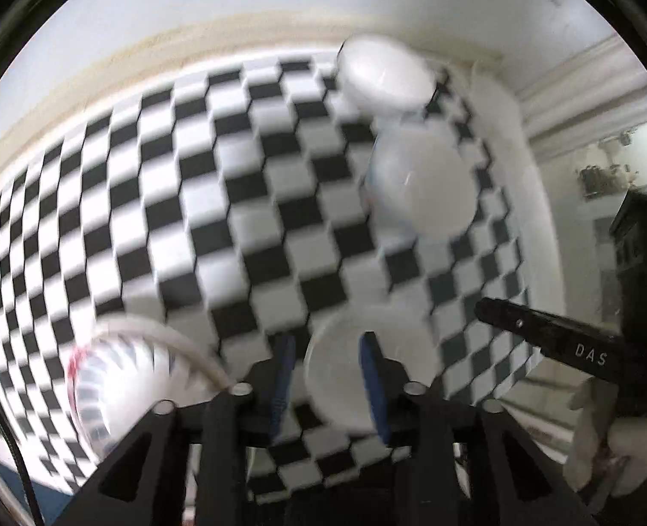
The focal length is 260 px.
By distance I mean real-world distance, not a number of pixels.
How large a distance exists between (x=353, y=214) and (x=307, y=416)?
0.663 ft

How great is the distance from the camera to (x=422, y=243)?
0.873 ft

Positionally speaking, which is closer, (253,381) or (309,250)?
(253,381)

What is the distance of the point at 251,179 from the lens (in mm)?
234

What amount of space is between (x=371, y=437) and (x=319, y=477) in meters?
0.076

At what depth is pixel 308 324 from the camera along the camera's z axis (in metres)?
0.233

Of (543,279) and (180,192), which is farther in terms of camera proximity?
(543,279)

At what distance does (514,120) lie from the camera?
29.7 centimetres

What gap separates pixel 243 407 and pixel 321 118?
275 millimetres

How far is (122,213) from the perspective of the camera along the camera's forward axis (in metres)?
0.202

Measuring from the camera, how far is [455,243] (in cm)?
27.7

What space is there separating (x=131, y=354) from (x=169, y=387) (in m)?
0.044

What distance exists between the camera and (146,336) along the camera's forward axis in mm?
161

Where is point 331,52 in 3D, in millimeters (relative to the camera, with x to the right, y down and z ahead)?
(10, -282, 269)

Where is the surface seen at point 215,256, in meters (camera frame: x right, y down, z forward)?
(-0.097, -0.006, 0.220)

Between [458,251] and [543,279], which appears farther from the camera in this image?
[543,279]

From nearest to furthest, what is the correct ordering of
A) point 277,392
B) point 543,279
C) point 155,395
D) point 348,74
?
point 277,392 < point 155,395 < point 348,74 < point 543,279

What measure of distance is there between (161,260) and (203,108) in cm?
16.8

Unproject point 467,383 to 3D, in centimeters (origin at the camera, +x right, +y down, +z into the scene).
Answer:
(18.0, 14.8, 26.6)

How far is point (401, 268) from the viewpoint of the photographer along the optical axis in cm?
25.8

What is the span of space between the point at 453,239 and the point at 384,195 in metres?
0.135

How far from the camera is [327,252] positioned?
243 millimetres

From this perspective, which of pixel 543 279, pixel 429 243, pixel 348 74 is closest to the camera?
pixel 348 74
